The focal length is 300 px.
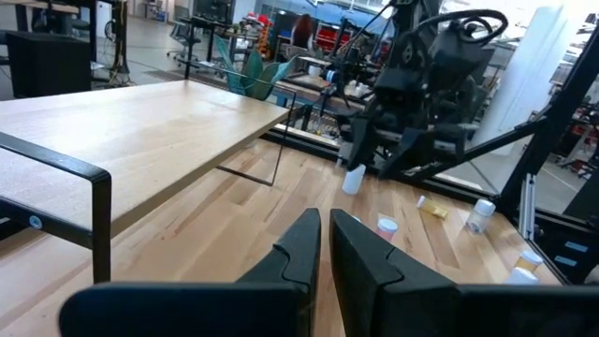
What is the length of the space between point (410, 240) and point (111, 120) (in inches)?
18.01

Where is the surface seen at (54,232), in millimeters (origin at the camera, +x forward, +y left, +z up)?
(156, 128, -32)

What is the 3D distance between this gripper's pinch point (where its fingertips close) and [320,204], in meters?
0.440

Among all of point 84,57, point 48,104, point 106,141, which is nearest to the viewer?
point 106,141

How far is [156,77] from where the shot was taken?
4116 millimetres

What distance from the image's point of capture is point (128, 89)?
387 mm

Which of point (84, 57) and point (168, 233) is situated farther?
point (84, 57)

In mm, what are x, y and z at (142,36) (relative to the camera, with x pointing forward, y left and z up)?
(4671, 2471, 2103)

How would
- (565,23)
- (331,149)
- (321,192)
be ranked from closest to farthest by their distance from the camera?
(321,192)
(331,149)
(565,23)

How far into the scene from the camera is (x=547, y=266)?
1.769 ft

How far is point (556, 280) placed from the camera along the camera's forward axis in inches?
19.78

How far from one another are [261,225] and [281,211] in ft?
0.188

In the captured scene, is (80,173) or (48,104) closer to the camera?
(80,173)

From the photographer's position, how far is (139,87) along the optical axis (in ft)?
1.343

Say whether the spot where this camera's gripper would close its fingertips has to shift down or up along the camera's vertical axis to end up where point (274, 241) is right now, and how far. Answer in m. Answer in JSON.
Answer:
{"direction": "down", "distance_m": 0.077}

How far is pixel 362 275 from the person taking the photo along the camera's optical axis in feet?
0.228

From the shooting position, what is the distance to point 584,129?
4242mm

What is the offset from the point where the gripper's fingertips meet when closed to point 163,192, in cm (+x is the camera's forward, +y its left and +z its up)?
(9.3, 10.3, 0.5)

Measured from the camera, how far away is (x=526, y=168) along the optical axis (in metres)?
0.677

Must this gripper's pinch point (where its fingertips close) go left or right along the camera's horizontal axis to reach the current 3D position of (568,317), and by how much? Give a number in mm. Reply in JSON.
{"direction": "right", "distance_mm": 22}

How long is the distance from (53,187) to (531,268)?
549 mm

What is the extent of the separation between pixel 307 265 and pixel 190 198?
43.1 centimetres

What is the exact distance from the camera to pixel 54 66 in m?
2.636

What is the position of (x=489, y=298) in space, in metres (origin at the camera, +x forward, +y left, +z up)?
(0.035, -0.022, -0.015)

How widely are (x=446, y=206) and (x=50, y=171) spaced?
0.697 metres

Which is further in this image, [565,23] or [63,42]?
[565,23]

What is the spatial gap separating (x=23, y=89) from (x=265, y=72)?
3013 mm
